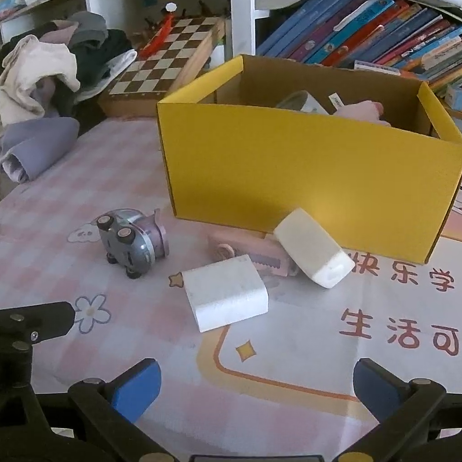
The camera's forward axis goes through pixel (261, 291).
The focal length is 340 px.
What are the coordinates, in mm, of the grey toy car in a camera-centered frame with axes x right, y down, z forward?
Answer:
(-92, -28, 242)
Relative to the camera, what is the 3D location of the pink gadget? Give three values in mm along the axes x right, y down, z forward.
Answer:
(-4, -24, 258)
